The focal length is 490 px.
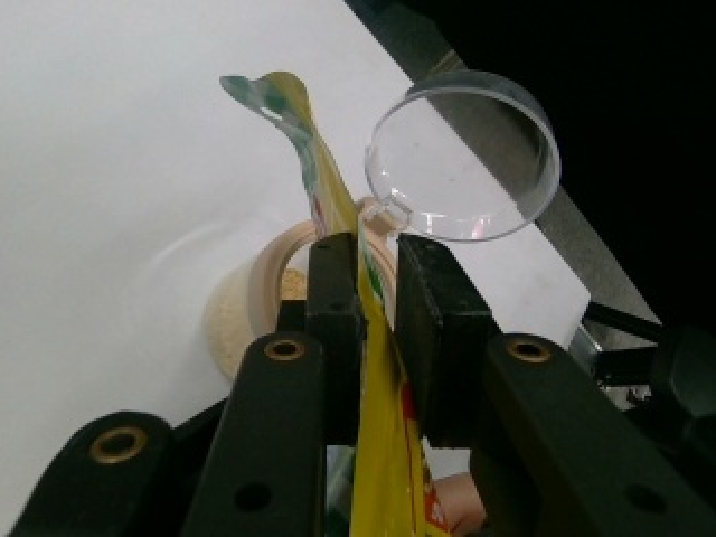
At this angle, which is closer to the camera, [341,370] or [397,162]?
[341,370]

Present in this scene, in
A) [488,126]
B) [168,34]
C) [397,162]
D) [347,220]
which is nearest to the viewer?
[347,220]

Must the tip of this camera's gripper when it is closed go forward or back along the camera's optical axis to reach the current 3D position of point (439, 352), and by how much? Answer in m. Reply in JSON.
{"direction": "back", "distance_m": 0.031}

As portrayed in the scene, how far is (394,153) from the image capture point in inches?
8.51

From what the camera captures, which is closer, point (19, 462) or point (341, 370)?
point (341, 370)

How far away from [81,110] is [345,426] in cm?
27.4

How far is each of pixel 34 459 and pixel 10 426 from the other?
0.79 inches

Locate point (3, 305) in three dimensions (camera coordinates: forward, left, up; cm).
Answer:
(23.0, 17.7, -1.9)

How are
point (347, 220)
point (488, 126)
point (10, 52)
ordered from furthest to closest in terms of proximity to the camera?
point (10, 52) → point (488, 126) → point (347, 220)

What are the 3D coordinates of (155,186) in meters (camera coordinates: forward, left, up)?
(0.285, 0.122, 0.049)

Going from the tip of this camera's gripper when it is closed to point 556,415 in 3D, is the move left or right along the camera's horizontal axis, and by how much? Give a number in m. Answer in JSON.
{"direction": "right", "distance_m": 0.022}

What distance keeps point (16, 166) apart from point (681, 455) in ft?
0.985

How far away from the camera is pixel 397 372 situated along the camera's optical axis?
0.096m

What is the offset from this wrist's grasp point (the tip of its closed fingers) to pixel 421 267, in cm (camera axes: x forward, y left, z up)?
(-1.7, -1.0, 0.2)

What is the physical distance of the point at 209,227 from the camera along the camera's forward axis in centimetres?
29.7

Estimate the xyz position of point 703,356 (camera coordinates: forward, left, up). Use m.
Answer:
(0.410, -0.280, -0.072)

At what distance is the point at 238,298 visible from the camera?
0.900 ft

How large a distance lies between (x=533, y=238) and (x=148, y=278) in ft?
1.106

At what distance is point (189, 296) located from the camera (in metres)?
0.281

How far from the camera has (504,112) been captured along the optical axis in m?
0.189

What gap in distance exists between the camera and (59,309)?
24.3cm

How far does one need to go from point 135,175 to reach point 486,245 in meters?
0.281

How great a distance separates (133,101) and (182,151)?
1.61 inches

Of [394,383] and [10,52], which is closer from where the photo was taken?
[394,383]

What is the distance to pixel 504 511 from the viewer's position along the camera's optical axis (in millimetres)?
72

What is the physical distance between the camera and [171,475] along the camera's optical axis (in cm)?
6.0

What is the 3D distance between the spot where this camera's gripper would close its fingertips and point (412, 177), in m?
0.123
